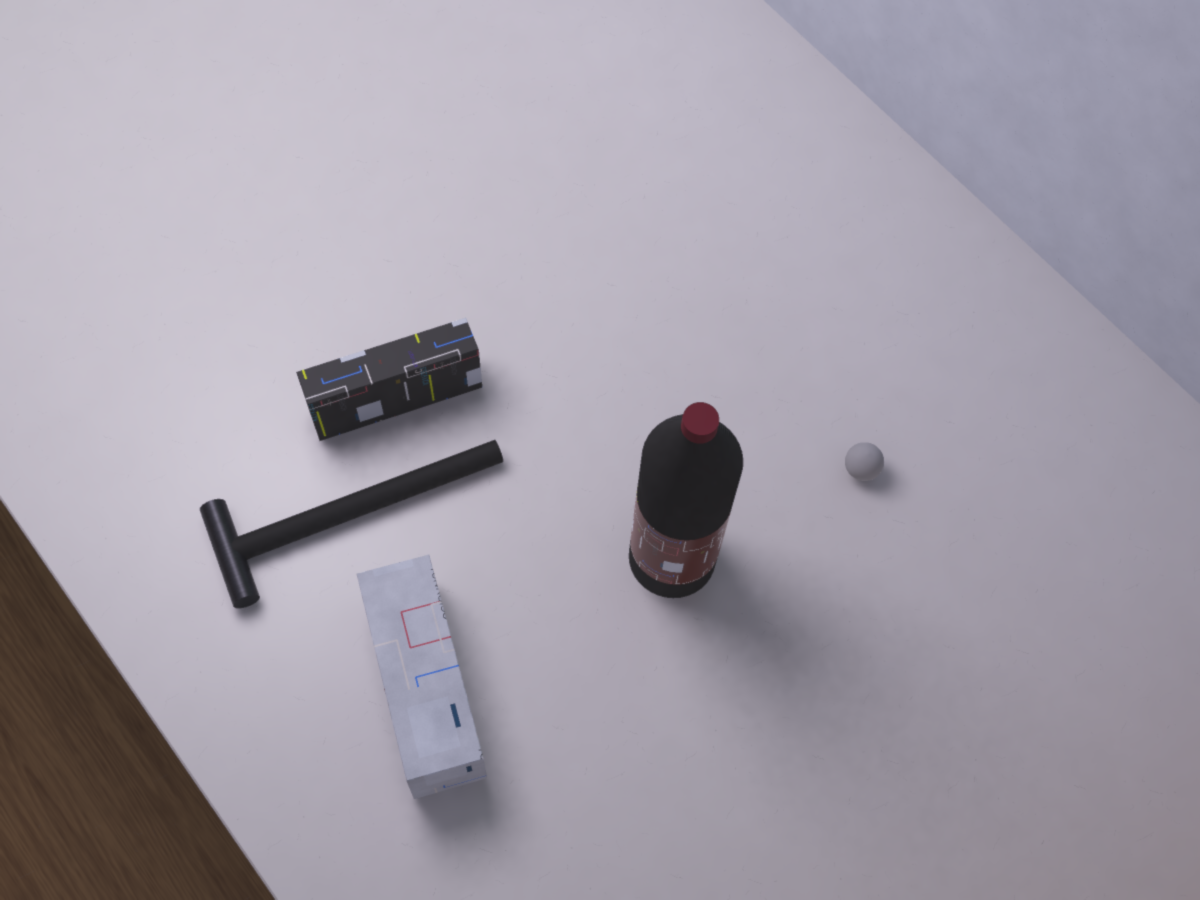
The ball @ (864, 461) is how far from the camera (m)? Tell me briefly.
Answer: 1.46 metres or so.
Estimate how far from the lens the box @ (421, 677) is. I need it in m. Tell me briefly.
Answer: 1.31 metres.
If I'm looking through this camera, how far away is the bottle @ (683, 501) (m)? Tell me briefly.
Answer: About 1.22 metres.
Is the spot at (263, 529) nearer than 2 metres to the camera or not?
Answer: yes
How far into the scene is the spot at (922, 718), counting from the camera (m)? Answer in a sentence.
Answer: The spot at (922, 718) sits about 1.39 metres away.
does the spot at (438, 468) exceed 0.9 metres in distance from the camera
Answer: yes
Is the spot at (427, 693) nearer to the camera than the spot at (109, 352), or the other way round? Answer in a sentence.
Answer: The spot at (427, 693) is the nearer one.
